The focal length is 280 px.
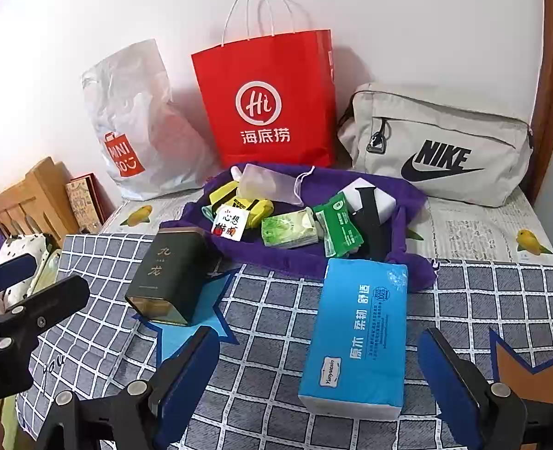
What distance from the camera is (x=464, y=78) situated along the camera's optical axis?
0.440 metres

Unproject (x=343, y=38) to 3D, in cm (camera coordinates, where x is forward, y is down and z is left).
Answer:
(46.5, -37.4, -11.6)

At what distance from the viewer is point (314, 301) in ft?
1.088

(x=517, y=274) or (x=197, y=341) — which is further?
(x=517, y=274)

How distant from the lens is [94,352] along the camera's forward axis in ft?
1.049

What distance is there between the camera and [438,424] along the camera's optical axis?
0.182 metres

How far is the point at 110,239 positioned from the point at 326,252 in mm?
406

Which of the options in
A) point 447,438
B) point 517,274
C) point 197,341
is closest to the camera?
point 197,341

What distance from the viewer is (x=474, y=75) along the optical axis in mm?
427

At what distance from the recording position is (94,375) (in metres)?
0.290

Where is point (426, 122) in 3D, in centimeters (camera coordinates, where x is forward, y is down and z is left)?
(39.6, -17.6, -23.8)

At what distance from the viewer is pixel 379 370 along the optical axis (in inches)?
7.81

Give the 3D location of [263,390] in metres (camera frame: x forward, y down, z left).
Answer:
(0.256, 0.168, 0.018)

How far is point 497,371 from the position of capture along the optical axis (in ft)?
0.671

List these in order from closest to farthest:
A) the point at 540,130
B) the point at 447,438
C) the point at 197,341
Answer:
the point at 197,341 → the point at 447,438 → the point at 540,130

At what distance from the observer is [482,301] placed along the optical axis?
10.56 inches

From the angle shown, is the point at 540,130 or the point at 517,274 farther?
the point at 540,130

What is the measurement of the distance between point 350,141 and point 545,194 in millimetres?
505

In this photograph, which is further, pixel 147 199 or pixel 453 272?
pixel 147 199

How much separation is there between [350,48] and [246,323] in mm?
525

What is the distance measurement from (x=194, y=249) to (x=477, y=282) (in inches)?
14.48

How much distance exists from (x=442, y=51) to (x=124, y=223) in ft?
2.443

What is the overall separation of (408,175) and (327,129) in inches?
6.43
